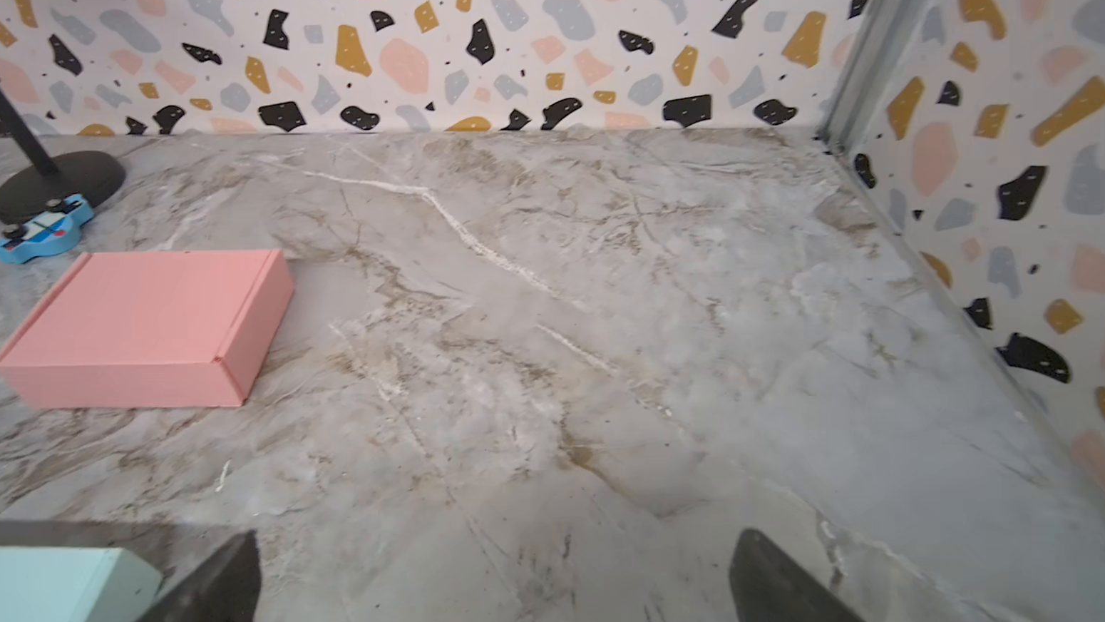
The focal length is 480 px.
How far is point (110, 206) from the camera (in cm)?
48.9
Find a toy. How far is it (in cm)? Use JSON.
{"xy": [48, 235], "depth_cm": 43.4}
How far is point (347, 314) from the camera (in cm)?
37.4
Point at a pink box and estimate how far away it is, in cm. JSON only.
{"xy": [152, 327], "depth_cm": 31.7}
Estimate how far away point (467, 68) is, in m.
0.556
